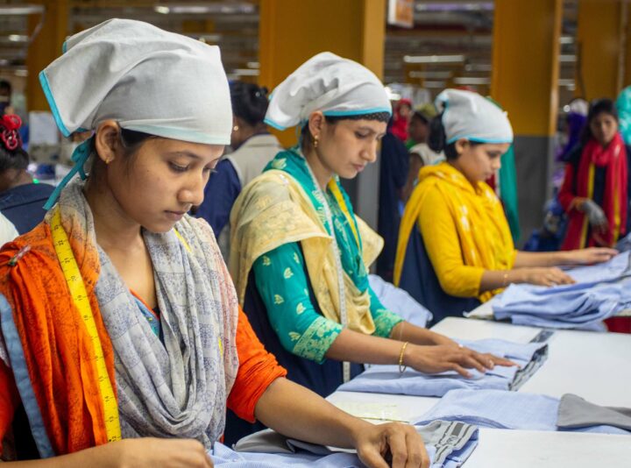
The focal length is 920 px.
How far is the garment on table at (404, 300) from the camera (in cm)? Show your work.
Endpoints: (368, 279), (431, 320)
Real span: about 25.2 cm
Span in pixels = sqrt((431 - 368)^2 + (320 - 279)^2) = 75 px
Depth = focal length * real span / span in pixels = 920 * 25.2 / 75 = 309.1 cm
